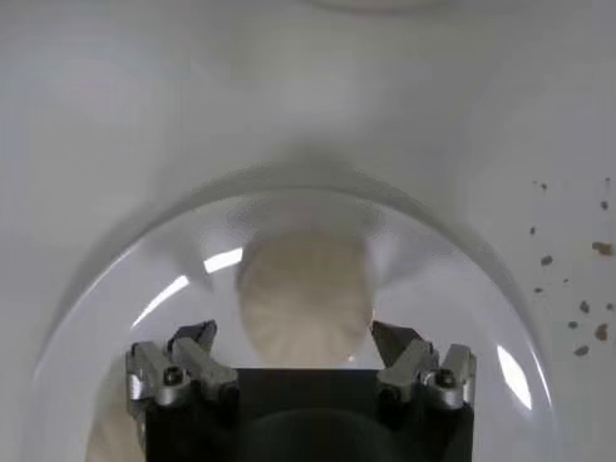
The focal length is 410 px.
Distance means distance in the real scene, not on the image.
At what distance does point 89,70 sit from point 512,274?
1.017ft

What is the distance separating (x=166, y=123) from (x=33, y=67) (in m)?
0.09

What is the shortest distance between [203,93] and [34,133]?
112mm

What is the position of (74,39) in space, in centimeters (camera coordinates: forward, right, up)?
(25.6, -15.3, 12.5)

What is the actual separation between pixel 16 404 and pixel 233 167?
0.20 metres

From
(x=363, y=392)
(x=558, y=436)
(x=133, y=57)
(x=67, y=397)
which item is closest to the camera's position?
(x=363, y=392)

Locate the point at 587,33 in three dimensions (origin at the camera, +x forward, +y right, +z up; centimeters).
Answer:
(30.0, 19.3, 13.7)

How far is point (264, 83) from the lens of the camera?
270mm

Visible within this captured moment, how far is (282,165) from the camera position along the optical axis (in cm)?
26.9

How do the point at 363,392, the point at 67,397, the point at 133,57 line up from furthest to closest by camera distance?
1. the point at 133,57
2. the point at 67,397
3. the point at 363,392

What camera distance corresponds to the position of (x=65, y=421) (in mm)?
231

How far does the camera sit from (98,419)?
23.8cm

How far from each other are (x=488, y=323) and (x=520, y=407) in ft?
0.19

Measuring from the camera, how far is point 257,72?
27.0 centimetres

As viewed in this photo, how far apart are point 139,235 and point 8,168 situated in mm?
95

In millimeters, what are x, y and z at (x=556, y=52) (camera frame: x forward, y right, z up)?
(296, 171, 123)

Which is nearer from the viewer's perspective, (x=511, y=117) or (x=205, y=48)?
(x=205, y=48)

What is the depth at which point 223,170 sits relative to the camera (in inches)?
10.39

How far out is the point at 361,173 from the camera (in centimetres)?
27.5

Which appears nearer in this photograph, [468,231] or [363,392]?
[363,392]

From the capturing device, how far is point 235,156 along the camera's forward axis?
0.27 meters

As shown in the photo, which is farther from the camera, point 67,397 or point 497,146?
point 497,146

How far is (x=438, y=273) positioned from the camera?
263 millimetres
